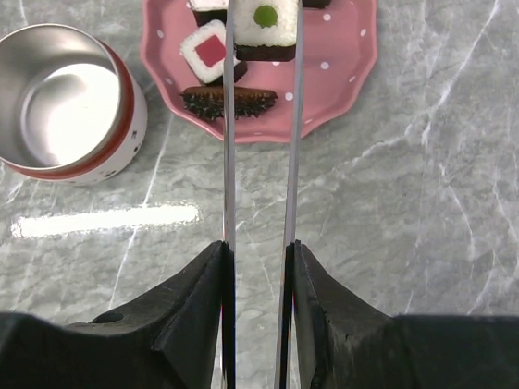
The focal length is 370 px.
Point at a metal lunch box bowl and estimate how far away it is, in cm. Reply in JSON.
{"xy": [58, 104], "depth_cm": 30.7}
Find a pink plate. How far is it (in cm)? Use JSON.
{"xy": [340, 32], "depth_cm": 31.1}
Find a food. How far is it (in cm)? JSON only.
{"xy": [203, 47], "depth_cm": 28.4}
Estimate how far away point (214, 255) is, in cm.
12.5
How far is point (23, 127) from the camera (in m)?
0.300
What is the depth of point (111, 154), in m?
0.269
